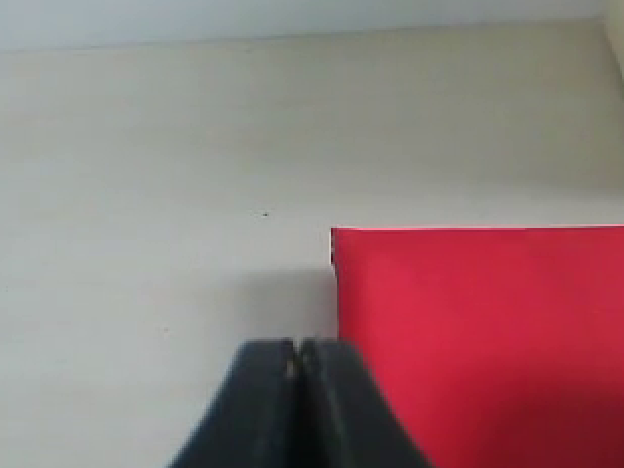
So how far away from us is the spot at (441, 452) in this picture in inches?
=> Roughly 13.8 inches from the viewpoint.
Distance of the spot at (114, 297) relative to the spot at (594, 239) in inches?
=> About 8.5 inches, straight-line.
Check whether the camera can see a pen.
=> no
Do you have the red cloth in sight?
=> yes
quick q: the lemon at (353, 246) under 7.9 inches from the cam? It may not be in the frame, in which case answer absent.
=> absent
